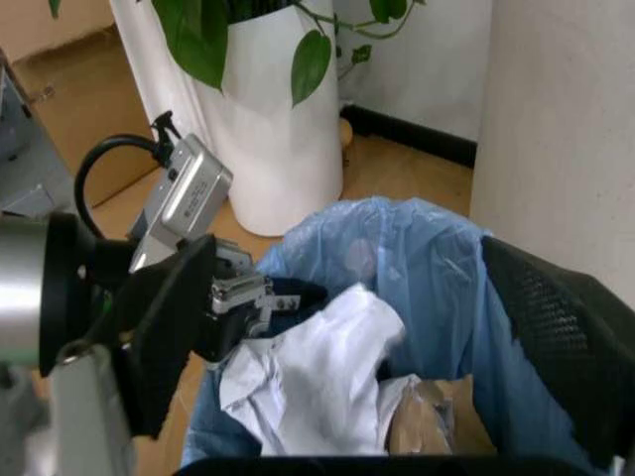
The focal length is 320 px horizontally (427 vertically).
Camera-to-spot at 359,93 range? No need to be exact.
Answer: It's roughly 111 centimetres from the lens.
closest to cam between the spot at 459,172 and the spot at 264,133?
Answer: Going with the spot at 264,133.
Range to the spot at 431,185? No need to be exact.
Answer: Its depth is about 90 centimetres.
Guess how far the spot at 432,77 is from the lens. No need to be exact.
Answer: Estimated at 90 centimetres.
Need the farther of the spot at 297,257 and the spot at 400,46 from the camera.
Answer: It's the spot at 400,46.
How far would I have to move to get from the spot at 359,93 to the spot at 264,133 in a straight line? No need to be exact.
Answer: Roughly 52 centimetres.
